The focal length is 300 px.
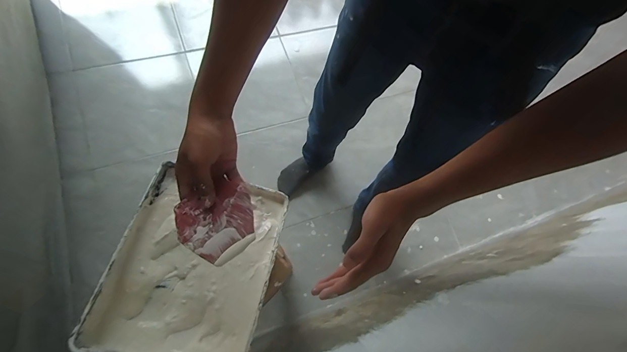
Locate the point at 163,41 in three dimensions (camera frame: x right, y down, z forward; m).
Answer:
(-0.782, -0.703, 1.571)

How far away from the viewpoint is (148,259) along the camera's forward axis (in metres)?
0.572

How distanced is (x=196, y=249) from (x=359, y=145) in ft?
3.041

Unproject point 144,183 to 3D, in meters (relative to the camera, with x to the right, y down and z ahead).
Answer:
(-0.567, 0.025, 1.010)

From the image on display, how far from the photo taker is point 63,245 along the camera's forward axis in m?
0.756

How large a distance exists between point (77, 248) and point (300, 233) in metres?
0.681

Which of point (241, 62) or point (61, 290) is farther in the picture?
point (61, 290)

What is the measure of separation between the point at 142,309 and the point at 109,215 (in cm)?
53.6

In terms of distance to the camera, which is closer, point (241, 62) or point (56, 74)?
point (241, 62)

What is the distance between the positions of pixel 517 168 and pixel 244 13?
0.351 m

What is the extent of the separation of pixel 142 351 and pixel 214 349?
12.3 centimetres

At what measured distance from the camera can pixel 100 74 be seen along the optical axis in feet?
3.584

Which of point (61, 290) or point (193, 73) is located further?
point (193, 73)

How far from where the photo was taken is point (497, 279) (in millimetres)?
709

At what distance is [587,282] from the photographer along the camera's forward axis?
52.2cm

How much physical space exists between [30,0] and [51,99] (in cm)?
37.7

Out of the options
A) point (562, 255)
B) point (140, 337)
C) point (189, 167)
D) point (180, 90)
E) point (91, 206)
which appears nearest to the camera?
point (189, 167)

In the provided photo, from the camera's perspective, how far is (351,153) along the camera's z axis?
47.37 inches

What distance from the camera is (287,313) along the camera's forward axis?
101.1 cm

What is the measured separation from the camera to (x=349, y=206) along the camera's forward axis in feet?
3.727

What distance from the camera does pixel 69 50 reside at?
106.2cm

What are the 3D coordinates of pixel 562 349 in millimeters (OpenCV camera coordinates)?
(310, 216, 376)

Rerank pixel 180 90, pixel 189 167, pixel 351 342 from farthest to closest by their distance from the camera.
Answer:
pixel 180 90
pixel 351 342
pixel 189 167
